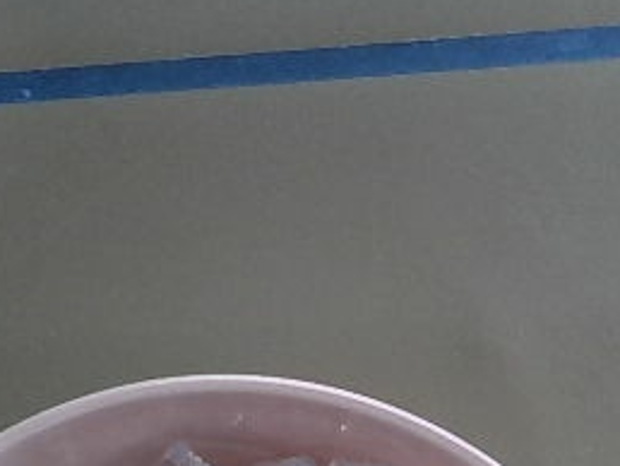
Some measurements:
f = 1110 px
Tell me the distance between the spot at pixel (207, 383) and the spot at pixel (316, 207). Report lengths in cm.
Around 11 centimetres.

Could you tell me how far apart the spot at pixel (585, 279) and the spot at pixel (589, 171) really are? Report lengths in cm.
Around 3 centimetres.

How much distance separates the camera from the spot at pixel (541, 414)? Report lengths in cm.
Around 34 centimetres.

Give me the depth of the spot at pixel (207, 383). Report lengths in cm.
Around 24 centimetres.

